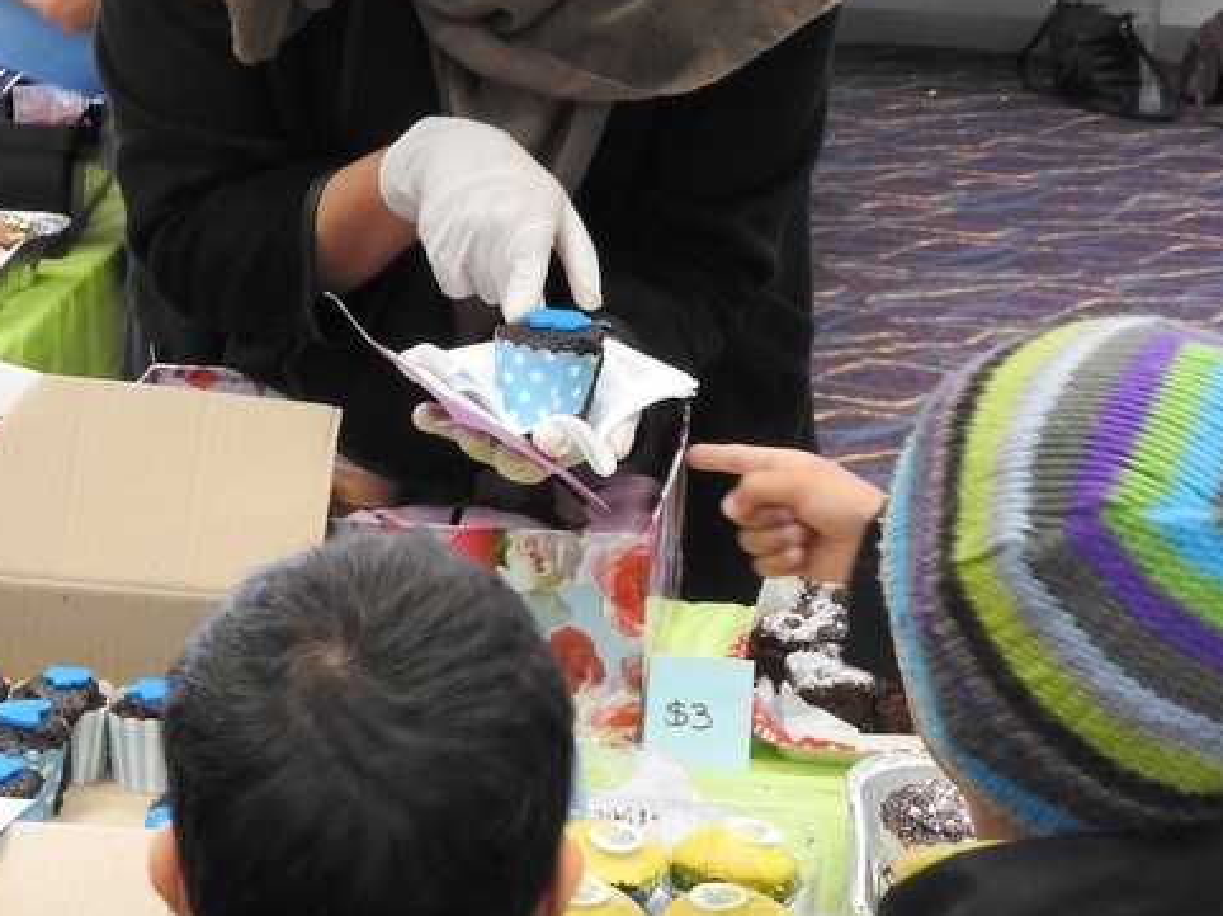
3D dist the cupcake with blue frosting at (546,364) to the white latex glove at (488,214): 0.11 m.
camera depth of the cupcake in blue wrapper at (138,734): 1.96 m.
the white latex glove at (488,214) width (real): 0.09 m.
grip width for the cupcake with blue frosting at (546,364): 0.06 m.
